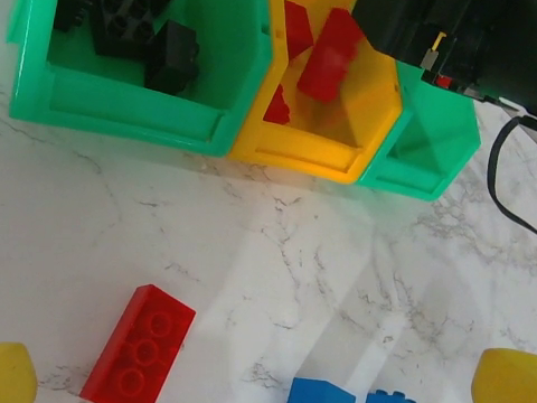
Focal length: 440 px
* **the loose oblong red brick distance along gripper axis:** 9.6 cm.
* **left or right the loose oblong red brick:** Left.
